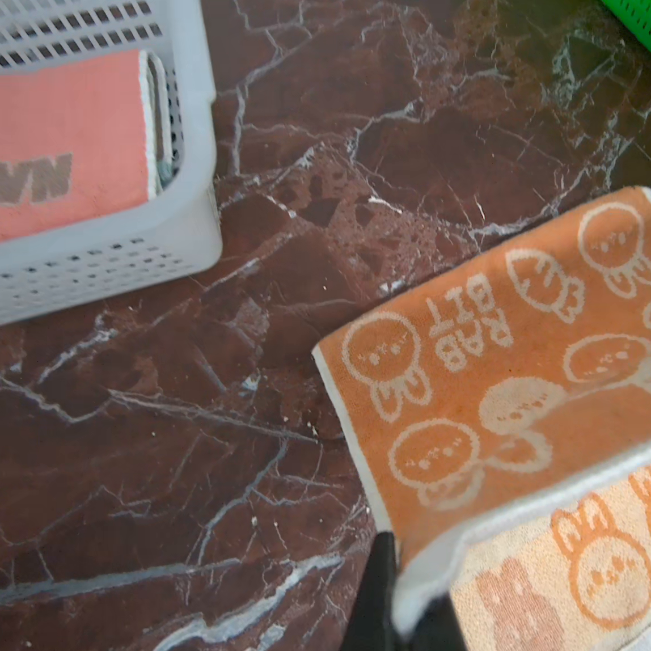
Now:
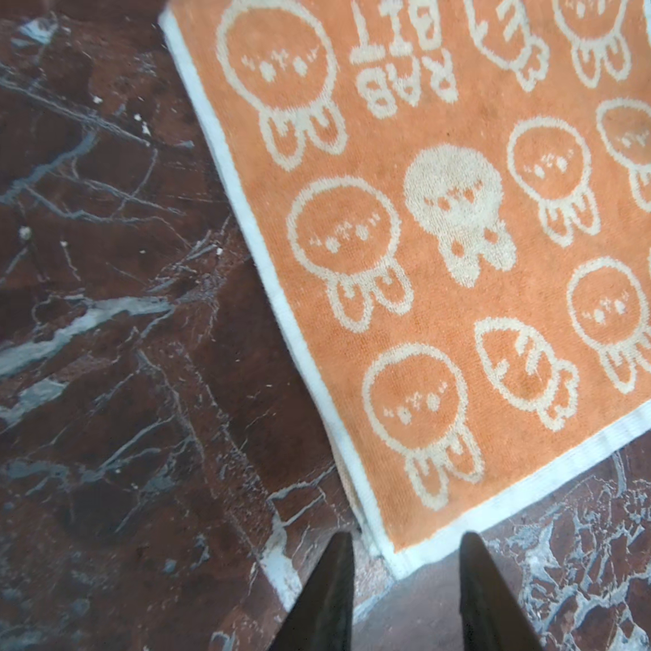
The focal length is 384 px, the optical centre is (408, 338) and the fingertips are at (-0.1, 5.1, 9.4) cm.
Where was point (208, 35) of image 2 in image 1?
[337, 349]
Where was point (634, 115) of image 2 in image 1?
out of view
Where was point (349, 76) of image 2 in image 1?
[429, 346]
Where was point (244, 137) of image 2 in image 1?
[360, 406]
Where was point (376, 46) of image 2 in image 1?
[447, 321]
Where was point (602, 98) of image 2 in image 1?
[645, 302]
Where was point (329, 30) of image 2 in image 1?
[412, 320]
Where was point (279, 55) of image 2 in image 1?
[381, 346]
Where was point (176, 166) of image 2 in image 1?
[334, 453]
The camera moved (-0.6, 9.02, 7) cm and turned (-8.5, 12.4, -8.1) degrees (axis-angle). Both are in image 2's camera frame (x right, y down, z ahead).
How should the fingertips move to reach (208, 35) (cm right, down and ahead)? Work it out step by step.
In image 1: (337, 349)
Lens distortion: small, but non-square pixels can throw off triangulation
Estimated depth ~ 16.8 cm
Right of the camera ~ -8.8 cm
Down from the camera ~ -12.4 cm
Offset = (right, down, depth) - fingertips = (-8.8, -12.4, 16.8) - (-0.1, 5.1, 9.4) = (-8.7, -17.5, 7.4) cm
Would the fingertips close on that exact spot? no
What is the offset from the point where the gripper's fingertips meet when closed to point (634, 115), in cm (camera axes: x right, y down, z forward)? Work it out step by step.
In image 1: out of view, so can't triangulate
Estimated depth ~ 22.2 cm
Right of the camera ~ 13.1 cm
Down from the camera ~ -12.0 cm
Offset = (right, down, depth) - fingertips = (13.1, -12.0, 22.2) - (-0.1, 5.1, 9.4) = (13.2, -17.1, 12.8) cm
Would the fingertips close on that exact spot? no
